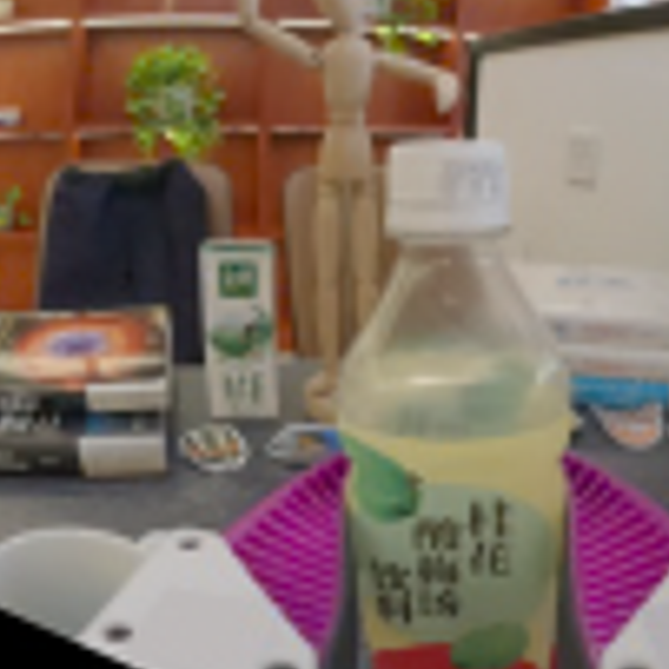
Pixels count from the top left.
<question>How far does the green can at (x=241, y=321) lie from the point of view of this shot?
(A) 16.5 inches
(B) 24.2 inches
(C) 35.6 inches
(D) 11.2 inches</question>
<answer>(A) 16.5 inches</answer>
<question>If I'm looking through this camera, how far away is point (x=659, y=82)?
(A) 41.3 inches
(B) 28.1 inches</question>
<answer>(B) 28.1 inches</answer>
<question>distance camera point (x=546, y=122)
(A) 18.8 inches
(B) 40.0 inches
(C) 4.2 inches
(D) 8.9 inches</question>
<answer>(B) 40.0 inches</answer>
<question>Where along the depth axis is point (x=572, y=215), counting from the camera?
(A) 118.1 inches
(B) 38.5 inches
(C) 22.0 inches
(D) 67.4 inches</question>
<answer>(B) 38.5 inches</answer>
<question>What's the camera's distance to point (x=513, y=16)?
(A) 90.6 inches
(B) 567.8 inches
(C) 167.1 inches
(D) 308.0 inches</question>
<answer>(A) 90.6 inches</answer>
<question>Tell me how far it is between the green can at (x=241, y=321) and point (x=546, y=122).
(A) 23.5 inches
(B) 33.9 inches</question>
<answer>(B) 33.9 inches</answer>
<question>depth of point (x=36, y=36)
(A) 54.9 inches
(B) 79.1 inches
(C) 38.1 inches</question>
<answer>(B) 79.1 inches</answer>
<question>point (x=228, y=394) further from lens than point (x=659, y=500)
(A) No
(B) Yes</question>
<answer>(B) Yes</answer>
